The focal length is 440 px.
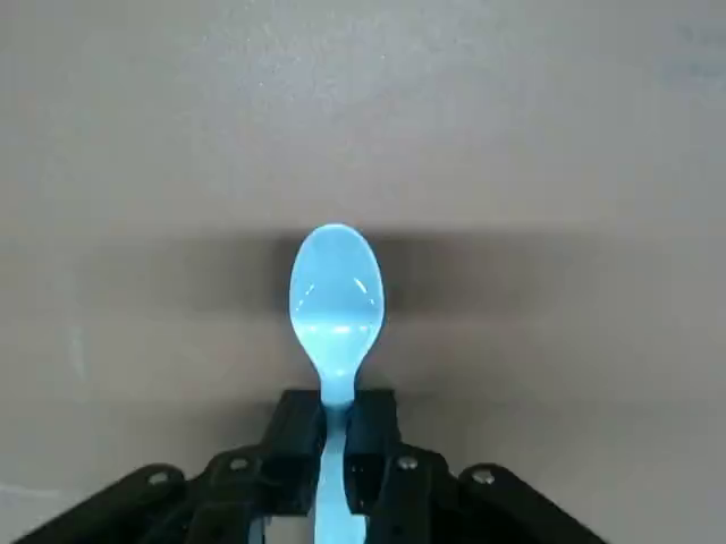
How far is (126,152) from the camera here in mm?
145

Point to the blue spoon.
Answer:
(337, 304)

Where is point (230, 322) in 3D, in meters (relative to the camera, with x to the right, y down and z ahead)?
(-0.049, 0.017, 0.159)

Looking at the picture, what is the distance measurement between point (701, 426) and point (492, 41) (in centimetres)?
16.0

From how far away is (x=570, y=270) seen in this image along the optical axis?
152 mm

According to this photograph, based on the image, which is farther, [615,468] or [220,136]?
[615,468]

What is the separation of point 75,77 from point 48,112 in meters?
0.015

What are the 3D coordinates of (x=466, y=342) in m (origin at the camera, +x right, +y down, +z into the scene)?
(0.036, 0.024, 0.159)

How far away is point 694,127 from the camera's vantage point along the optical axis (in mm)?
140

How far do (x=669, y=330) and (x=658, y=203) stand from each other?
0.047m

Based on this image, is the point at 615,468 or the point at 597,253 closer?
the point at 597,253

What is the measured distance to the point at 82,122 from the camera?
14.3 cm

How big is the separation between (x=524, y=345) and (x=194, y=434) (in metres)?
0.131

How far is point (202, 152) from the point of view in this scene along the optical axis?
0.145m

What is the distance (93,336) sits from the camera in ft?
0.530

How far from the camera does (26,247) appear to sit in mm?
154

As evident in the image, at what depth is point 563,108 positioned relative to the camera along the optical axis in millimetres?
139
